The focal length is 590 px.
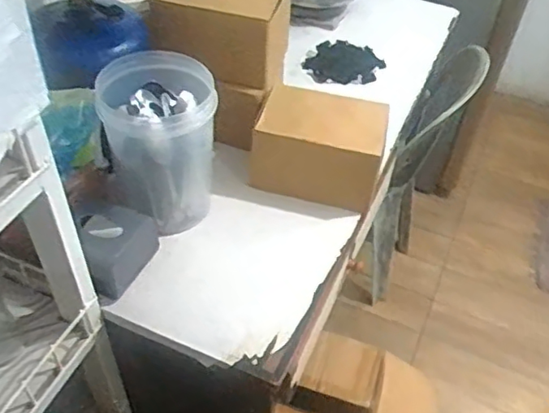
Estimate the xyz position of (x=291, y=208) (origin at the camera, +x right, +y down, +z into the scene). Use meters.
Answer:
(0.029, 0.003, 0.984)

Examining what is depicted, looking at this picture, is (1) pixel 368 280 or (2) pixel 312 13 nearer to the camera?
(2) pixel 312 13

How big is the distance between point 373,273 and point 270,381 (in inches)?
38.46

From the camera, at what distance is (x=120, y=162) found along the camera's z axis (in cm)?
81.7

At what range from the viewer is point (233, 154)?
104.3 cm

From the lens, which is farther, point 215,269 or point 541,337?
point 541,337

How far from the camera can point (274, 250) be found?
926mm

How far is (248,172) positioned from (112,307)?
13.59 inches

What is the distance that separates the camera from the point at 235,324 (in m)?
0.85

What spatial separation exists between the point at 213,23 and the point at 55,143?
1.022ft

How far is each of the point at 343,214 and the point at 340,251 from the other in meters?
0.07

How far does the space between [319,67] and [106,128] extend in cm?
61.3

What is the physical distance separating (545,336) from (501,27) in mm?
964

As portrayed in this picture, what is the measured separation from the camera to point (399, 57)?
51.32 inches

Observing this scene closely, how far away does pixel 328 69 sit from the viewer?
50.44 inches

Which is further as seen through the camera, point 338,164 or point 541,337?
point 541,337

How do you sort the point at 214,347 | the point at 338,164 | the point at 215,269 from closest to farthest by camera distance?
1. the point at 214,347
2. the point at 215,269
3. the point at 338,164

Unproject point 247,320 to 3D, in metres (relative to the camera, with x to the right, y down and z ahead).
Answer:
(-0.039, 0.166, 0.853)

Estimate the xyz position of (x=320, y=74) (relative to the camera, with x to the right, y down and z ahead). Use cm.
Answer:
(9.9, -28.5, 126.8)

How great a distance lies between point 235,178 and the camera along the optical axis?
104.3 centimetres

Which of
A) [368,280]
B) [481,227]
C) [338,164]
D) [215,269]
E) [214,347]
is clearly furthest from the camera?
[481,227]

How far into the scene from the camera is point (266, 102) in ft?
3.19

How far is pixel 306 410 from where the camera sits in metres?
1.16
